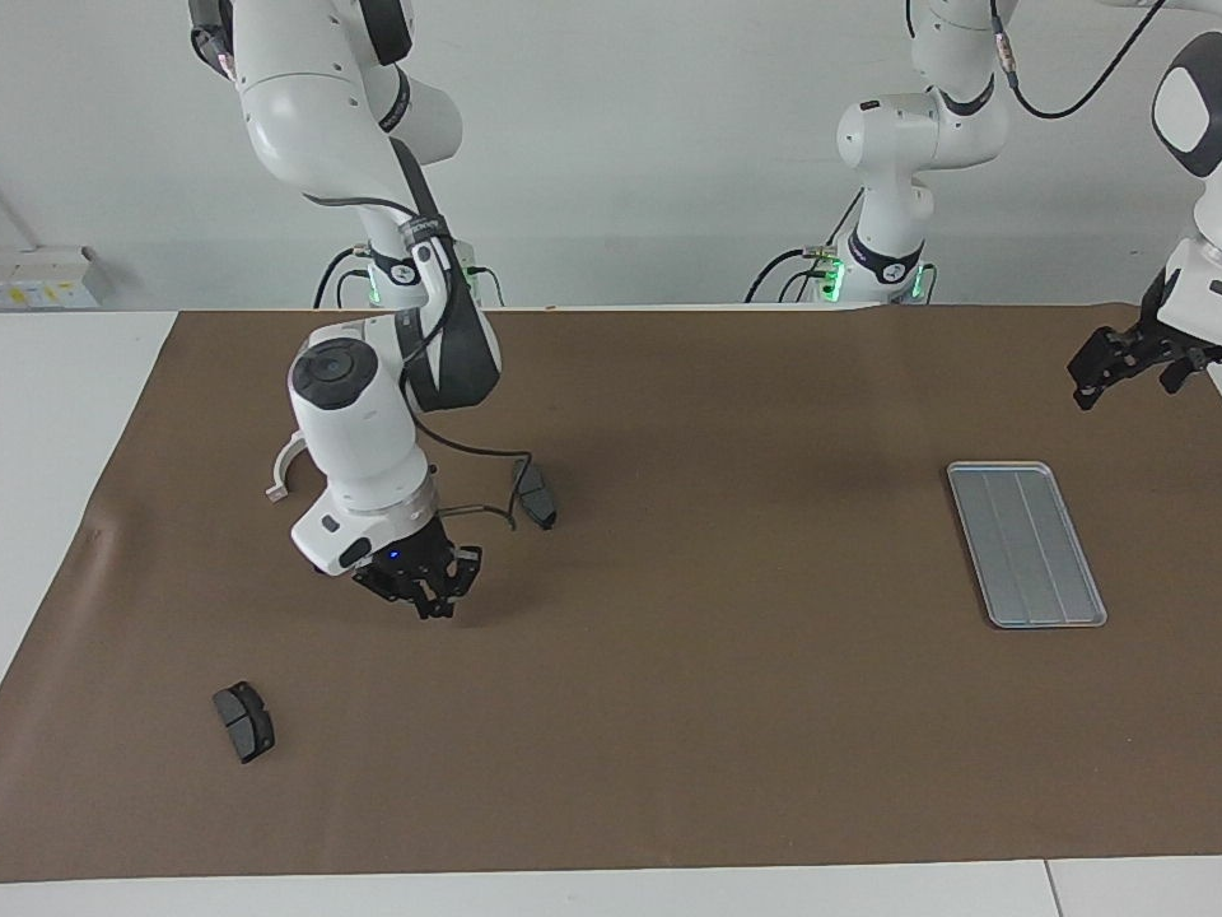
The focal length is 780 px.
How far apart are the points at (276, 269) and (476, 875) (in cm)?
164.4
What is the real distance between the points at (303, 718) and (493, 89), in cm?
127.9
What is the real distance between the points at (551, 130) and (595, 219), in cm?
24.6
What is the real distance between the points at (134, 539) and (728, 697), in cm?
76.3
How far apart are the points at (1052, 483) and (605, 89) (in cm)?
115.9
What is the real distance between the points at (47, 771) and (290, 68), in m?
0.755
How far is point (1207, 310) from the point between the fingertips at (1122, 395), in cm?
21.0
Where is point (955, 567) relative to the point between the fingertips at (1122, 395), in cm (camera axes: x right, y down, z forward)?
-8.4, 19.9, 21.1
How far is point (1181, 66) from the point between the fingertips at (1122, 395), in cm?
30.5
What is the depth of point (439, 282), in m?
0.721
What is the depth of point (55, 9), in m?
1.426
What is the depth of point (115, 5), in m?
1.428
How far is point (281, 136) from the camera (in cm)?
68.6
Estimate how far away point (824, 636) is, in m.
0.927
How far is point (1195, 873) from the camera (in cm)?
79.1
